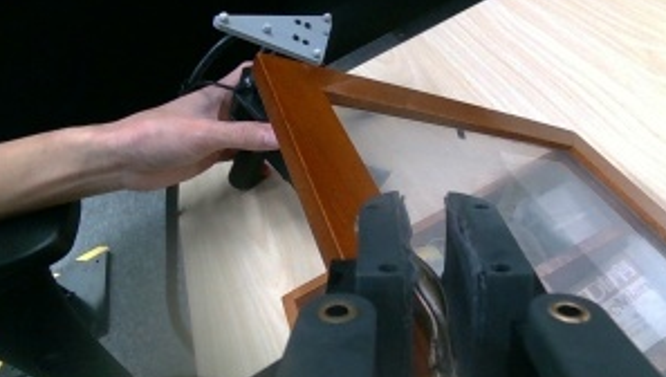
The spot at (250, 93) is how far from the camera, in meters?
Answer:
Roughly 0.366 m.
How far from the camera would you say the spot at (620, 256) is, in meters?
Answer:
0.239 m, roughly.
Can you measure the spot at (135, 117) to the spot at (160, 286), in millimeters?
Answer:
Roughly 1284 mm in a straight line.
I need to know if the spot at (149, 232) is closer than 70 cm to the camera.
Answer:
No
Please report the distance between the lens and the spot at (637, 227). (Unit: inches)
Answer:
It's about 9.9 in away.
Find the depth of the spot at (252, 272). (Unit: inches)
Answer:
Looks like 15.5 in.
